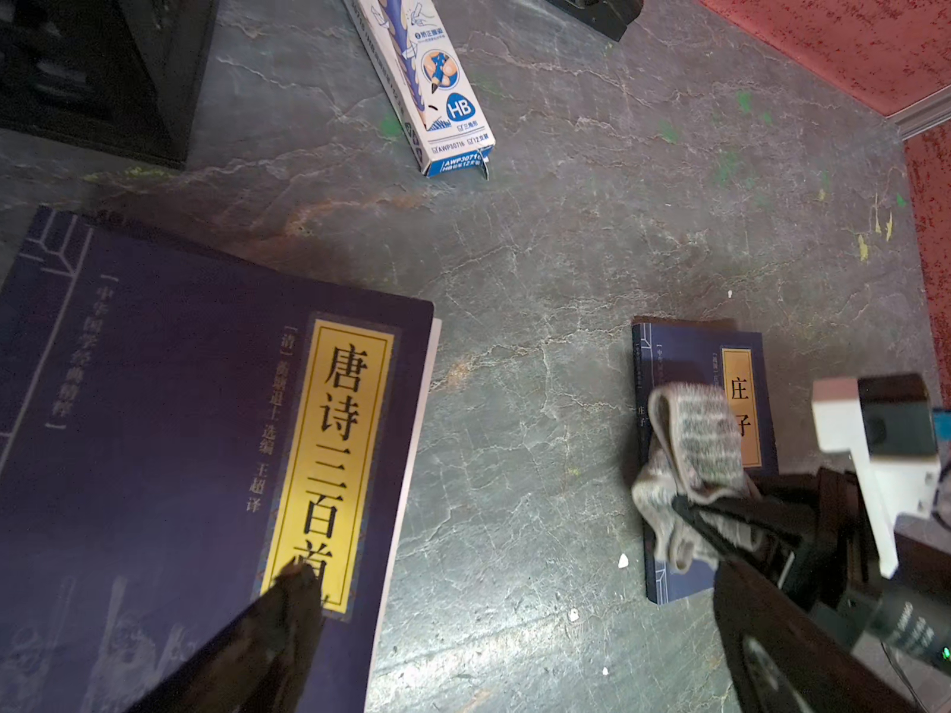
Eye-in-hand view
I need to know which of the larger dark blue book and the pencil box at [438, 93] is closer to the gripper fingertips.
larger dark blue book
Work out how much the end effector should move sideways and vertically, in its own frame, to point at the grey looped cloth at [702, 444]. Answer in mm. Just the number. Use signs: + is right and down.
[+123, +83]
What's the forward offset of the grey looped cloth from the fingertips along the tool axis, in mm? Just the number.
151
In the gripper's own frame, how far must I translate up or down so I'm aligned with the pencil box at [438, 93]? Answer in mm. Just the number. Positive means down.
-110
